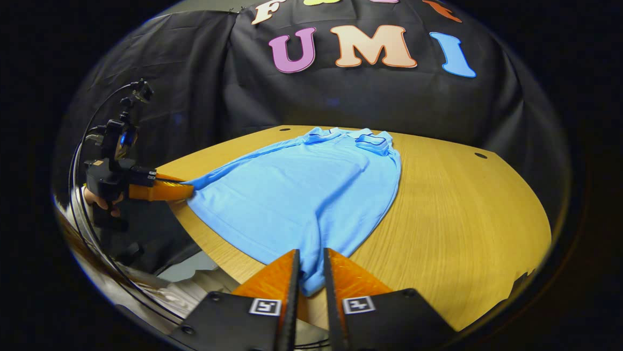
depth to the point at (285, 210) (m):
0.232
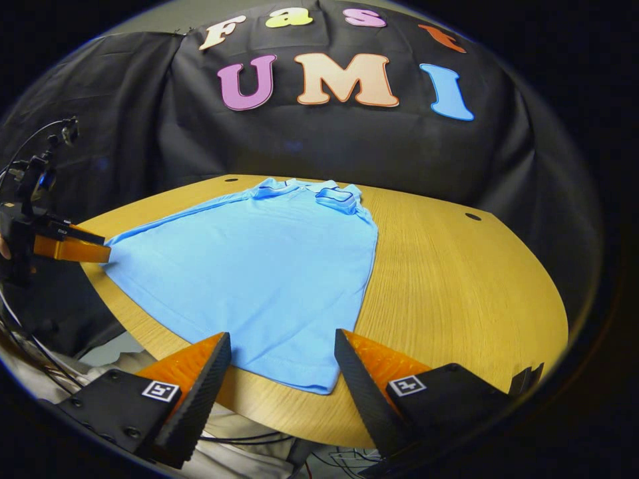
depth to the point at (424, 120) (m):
0.576
